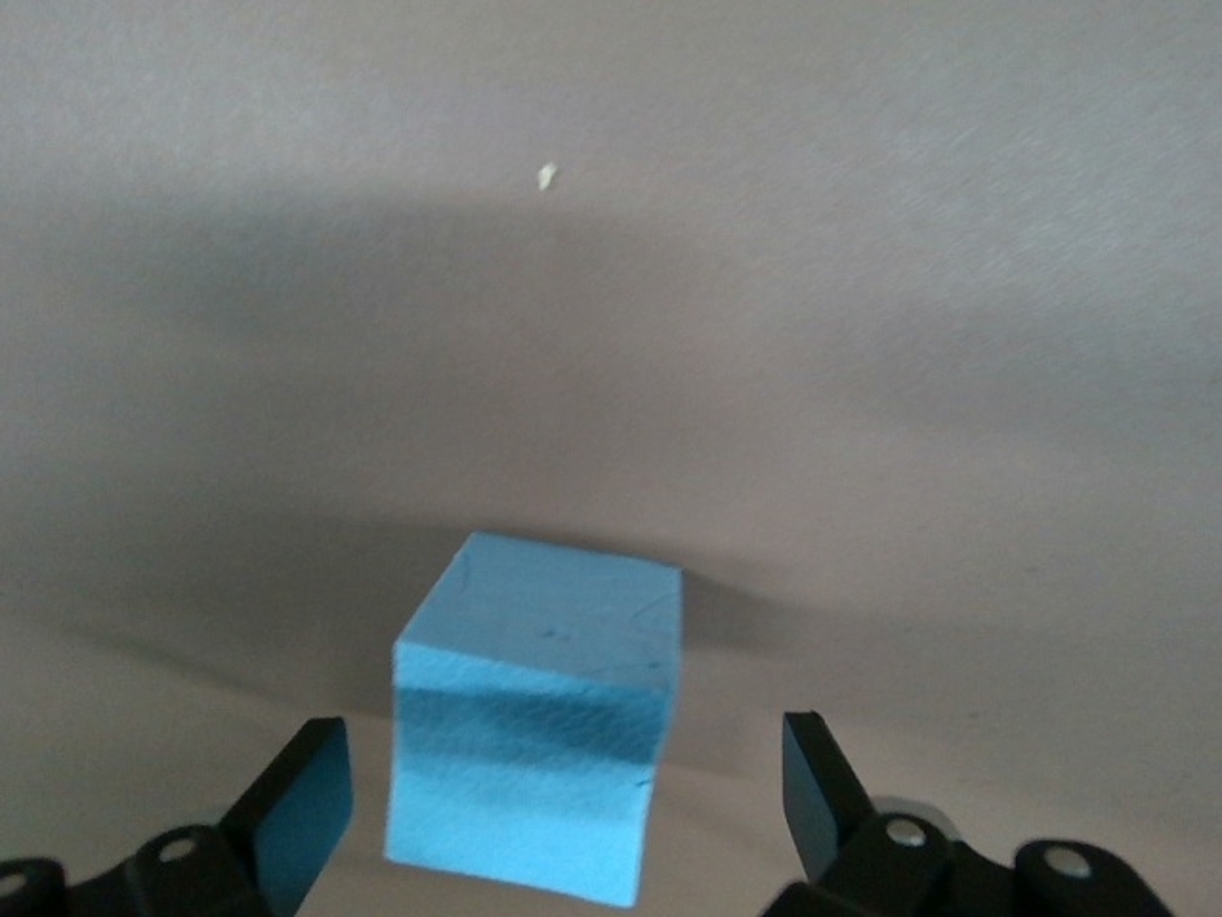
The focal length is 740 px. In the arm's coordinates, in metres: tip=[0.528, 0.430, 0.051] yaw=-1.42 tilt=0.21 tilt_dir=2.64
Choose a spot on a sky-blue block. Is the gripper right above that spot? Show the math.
Sky-blue block: at (537, 660)
Going straight down, the gripper lands at: (567, 730)
Gap right in the image ≈ -0.005 m
Gap up in the image ≈ 0.023 m
Image right, in the arm's axes = (cos(yaw), sin(yaw)) = (cos(-1.42), sin(-1.42)) = (0.150, -0.989)
Image up, in the arm's axes = (-sin(yaw), cos(yaw)) = (0.989, 0.150)
Move = gap right * image right + gap up * image up = -0.005 * (0.150, -0.989) + 0.023 * (0.989, 0.150) = (0.022, 0.008) m
Target = tip + move = (0.528, 0.430) + (0.022, 0.008) = (0.550, 0.438) m
Length of the move = sqrt(0.022^2 + 0.008^2) = 0.023 m
Lined up (within 0.02 m)? 0.023 >= 0.02, so no
